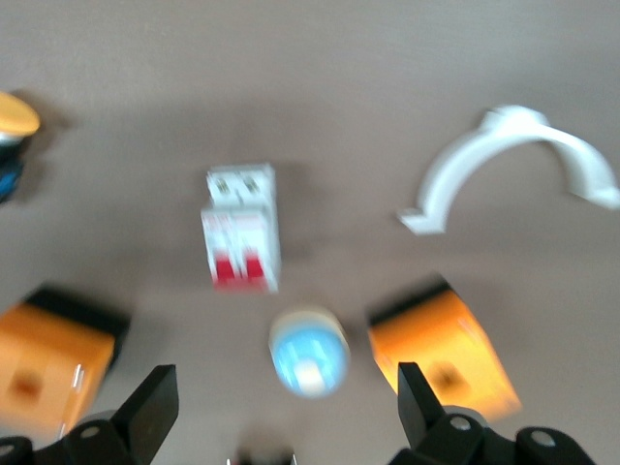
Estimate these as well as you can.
For the fingers to line up with the circuit breaker at 239,222, the hand should shift 31 millimetres to the left.
From the viewpoint of this photo, the circuit breaker at 239,222 is 218 millimetres away.
The gripper, to aim squarely at the circuit breaker at 239,222, must move in the image up.
